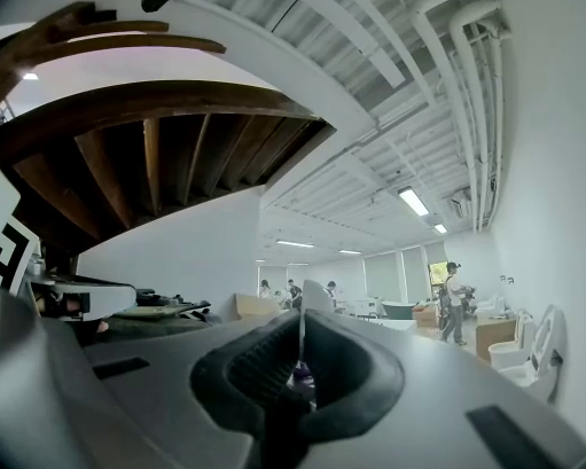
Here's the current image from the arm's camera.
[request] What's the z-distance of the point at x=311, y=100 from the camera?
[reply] 959 millimeters
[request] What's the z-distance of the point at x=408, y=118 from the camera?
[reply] 920 millimeters
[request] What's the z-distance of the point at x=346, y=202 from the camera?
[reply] 2907 millimeters
